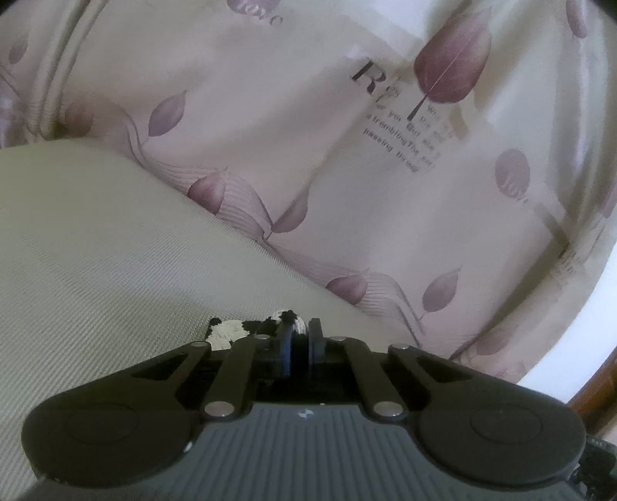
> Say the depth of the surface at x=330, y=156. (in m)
About 0.341 meters.
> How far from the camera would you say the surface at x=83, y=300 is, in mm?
About 164 millimeters.
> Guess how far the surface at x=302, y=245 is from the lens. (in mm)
About 402 millimeters.
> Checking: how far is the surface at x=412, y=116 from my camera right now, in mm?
About 283 millimeters.
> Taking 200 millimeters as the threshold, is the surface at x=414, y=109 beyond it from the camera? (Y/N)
Y.
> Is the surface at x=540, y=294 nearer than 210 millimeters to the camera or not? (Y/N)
N.
